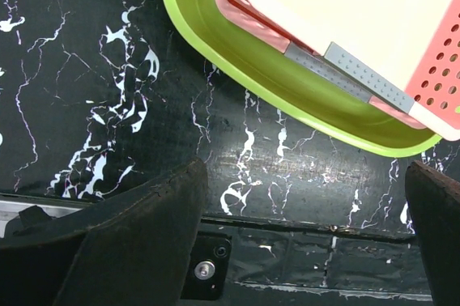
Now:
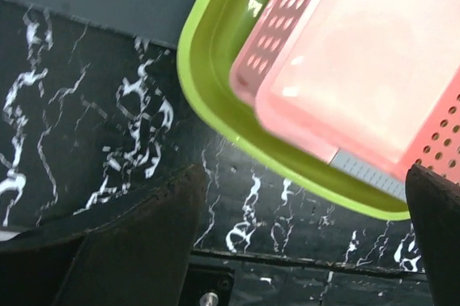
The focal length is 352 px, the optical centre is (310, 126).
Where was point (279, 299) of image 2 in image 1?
[281, 269]
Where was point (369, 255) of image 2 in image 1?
[374, 216]
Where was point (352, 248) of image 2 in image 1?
[355, 208]
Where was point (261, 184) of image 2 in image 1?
[255, 139]
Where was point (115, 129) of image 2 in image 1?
[98, 80]
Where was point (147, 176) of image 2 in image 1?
[134, 130]
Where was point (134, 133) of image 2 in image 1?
[119, 85]
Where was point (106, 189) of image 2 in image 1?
[90, 147]
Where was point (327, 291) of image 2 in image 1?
[332, 259]
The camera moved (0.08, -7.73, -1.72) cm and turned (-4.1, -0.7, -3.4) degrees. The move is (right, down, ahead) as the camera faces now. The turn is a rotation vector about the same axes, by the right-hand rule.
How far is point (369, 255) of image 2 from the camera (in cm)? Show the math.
Match in image 1: (374, 216)
Lens distortion: small
Without the rotation = (374, 216) rotated by (4.1, 0.7, 3.4) degrees = (373, 193)
Parallax in y = 193 − 255 = -62 px
Pixels from centre = 193 − 126 = 67 px
Depth = (focal length × move down − pixels from centre × move ahead) ÷ parallax = (352 × (-7.73) − 67 × (-1.72)) ÷ (-62) = (-2720.96 − (-115.24)) ÷ (-62) = -2605.72 ÷ (-62) = 42.0 cm
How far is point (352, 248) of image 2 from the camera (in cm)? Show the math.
Match in image 1: (355, 208)
Lens distortion: small
Without the rotation = (355, 208) rotated by (4.1, 0.7, 3.4) degrees = (355, 185)
Parallax in y = 185 − 248 = -63 px
Pixels from centre = 185 − 126 = 59 px
Depth = (focal length × move down − pixels from centre × move ahead) ÷ parallax = (352 × (-7.73) − 59 × (-1.72)) ÷ (-63) = (-2720.96 − (-101.48)) ÷ (-63) = -2619.48 ÷ (-63) = 41.6 cm
